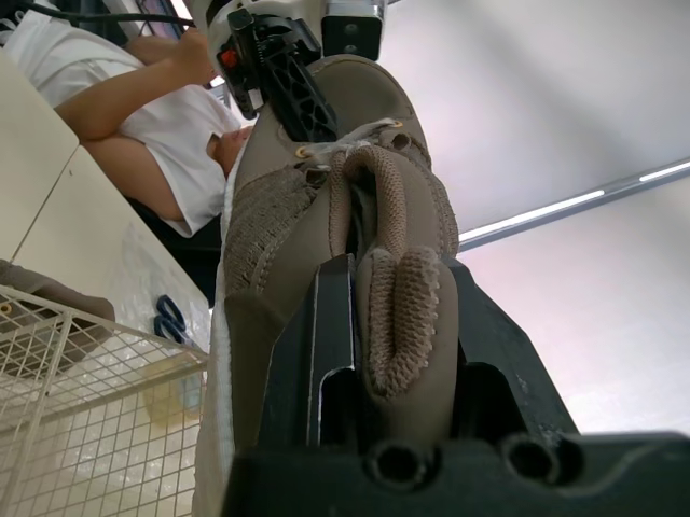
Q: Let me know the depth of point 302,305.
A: Roughly 7.1cm.
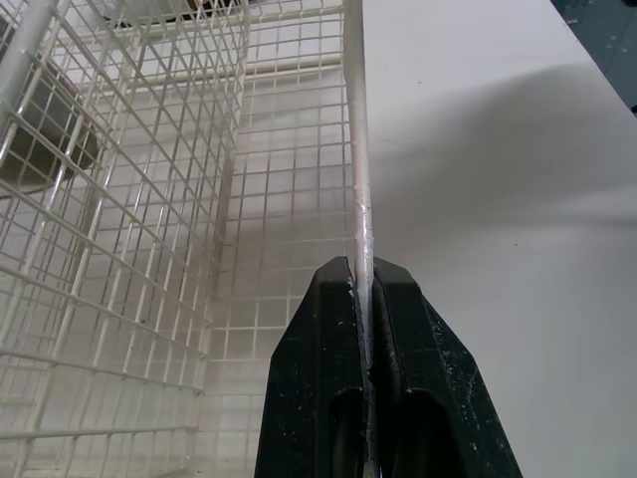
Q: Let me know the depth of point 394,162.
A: Roughly 22.1cm.
